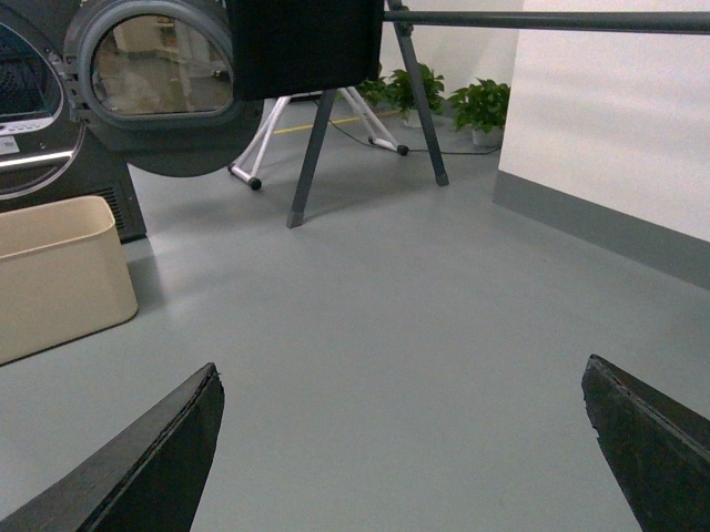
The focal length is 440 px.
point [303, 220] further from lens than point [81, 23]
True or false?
True.
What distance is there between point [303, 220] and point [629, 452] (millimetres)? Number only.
1397
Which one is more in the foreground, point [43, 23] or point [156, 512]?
point [156, 512]
